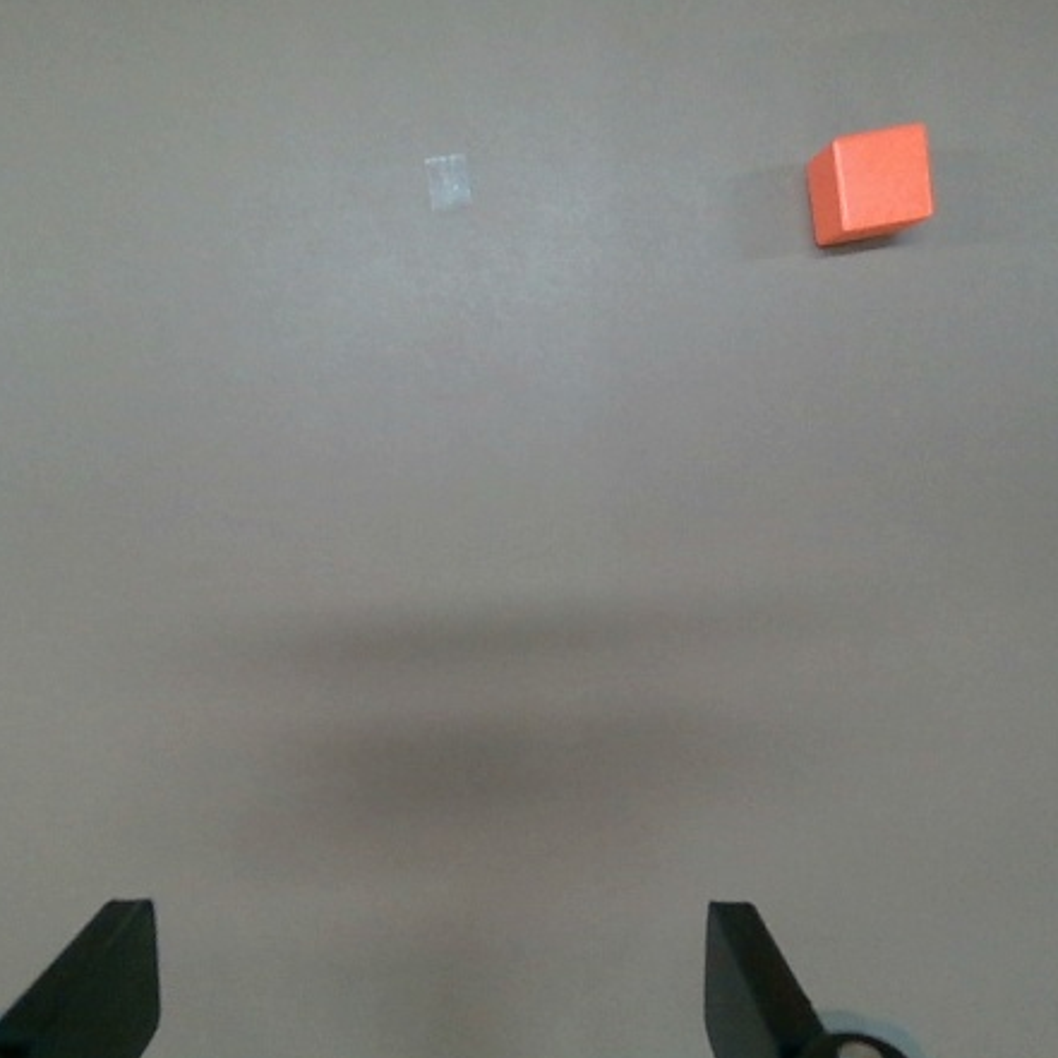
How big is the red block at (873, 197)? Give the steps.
True span ≈ 5.3 cm
Endpoints: (861, 132), (880, 234)
Span in the image = √((880 − 861)² + (234 − 132)²) = 104 px
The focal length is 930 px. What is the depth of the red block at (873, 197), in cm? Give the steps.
Distance = focal length × true span ÷ span in the image = 930 × 5.3 ÷ 104 = 47.4 cm
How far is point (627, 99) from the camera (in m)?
0.534
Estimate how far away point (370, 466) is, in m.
0.572
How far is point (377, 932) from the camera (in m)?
0.623
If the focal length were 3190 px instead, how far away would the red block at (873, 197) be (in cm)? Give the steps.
Distance = focal length × true span ÷ span in the image = 3190 × 5.3 ÷ 104 = 162.6 cm
